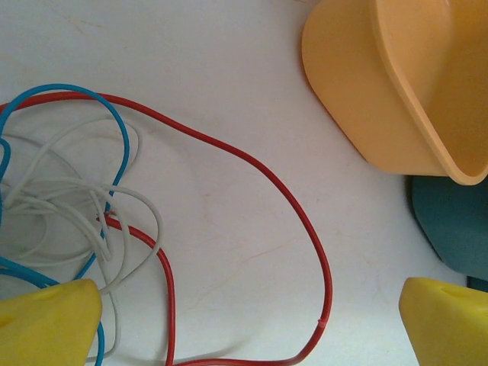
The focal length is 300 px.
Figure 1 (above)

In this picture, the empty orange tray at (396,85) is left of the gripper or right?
Right
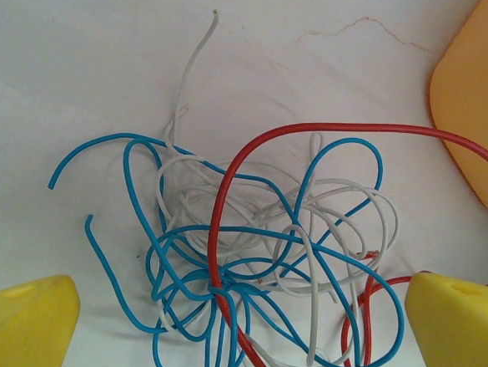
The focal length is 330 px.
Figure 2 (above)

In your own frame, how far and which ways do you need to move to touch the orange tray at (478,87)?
14.3cm right, then 3.2cm up, then 12.8cm forward
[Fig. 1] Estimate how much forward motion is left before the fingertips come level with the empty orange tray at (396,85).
8.3cm
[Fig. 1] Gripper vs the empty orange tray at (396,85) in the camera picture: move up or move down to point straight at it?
Up
